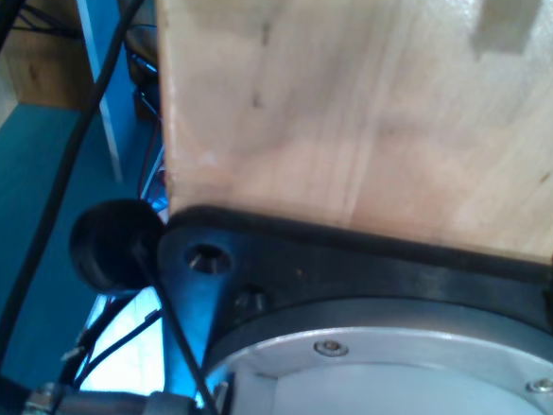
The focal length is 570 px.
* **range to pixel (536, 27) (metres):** 0.089
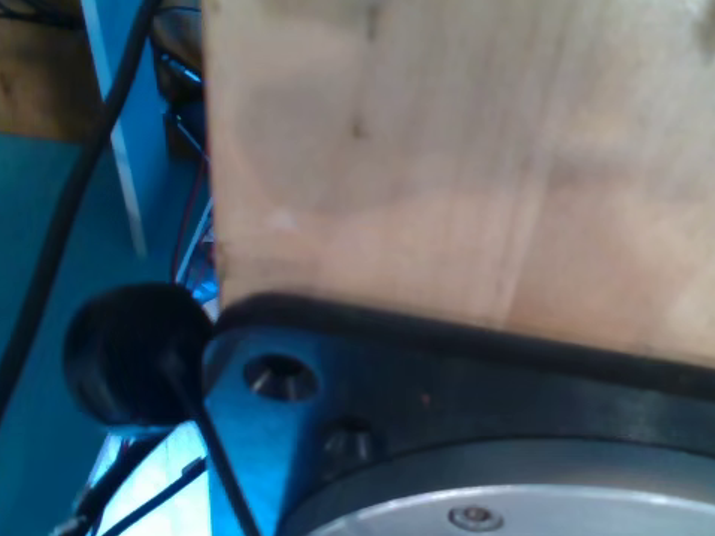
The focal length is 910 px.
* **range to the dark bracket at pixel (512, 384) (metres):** 0.124
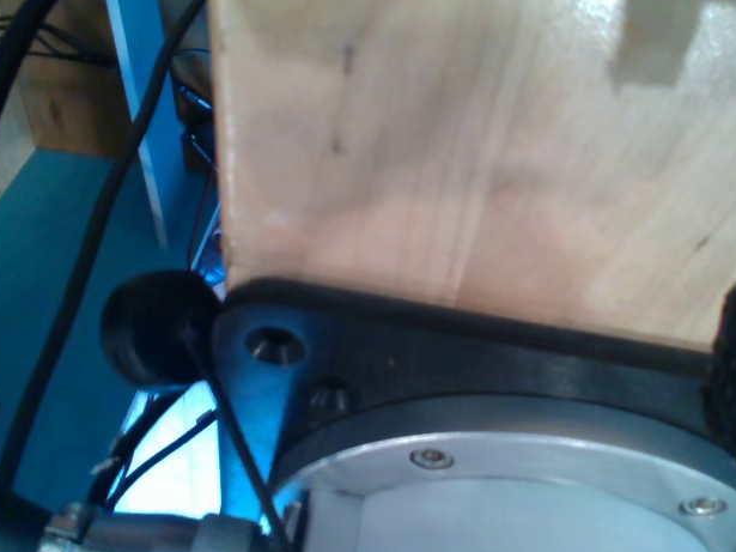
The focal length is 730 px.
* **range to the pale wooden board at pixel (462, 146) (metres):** 0.102
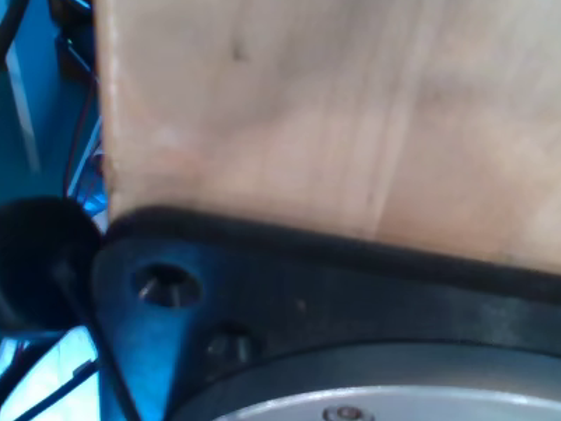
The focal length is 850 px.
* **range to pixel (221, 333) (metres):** 0.137
